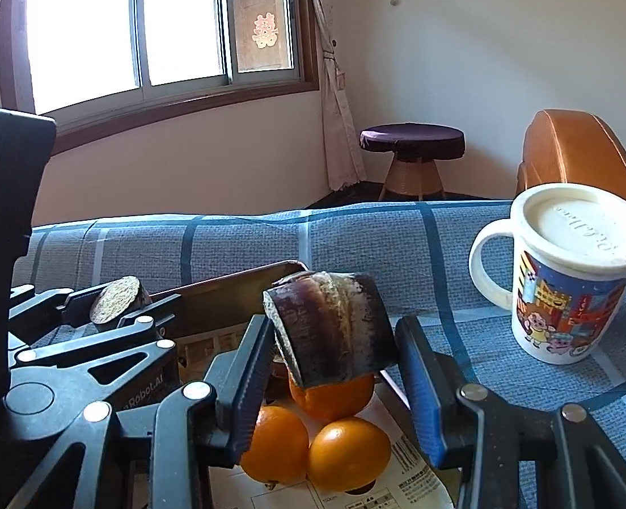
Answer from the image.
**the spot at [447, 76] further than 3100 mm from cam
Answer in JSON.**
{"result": false}

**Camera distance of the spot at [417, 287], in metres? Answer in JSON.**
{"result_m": 0.260}

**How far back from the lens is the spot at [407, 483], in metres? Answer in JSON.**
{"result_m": 0.139}

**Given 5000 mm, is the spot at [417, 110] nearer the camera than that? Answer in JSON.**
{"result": true}

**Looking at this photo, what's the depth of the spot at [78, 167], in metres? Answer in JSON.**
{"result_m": 1.019}

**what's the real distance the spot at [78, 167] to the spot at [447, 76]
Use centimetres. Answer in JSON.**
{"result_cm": 211.9}

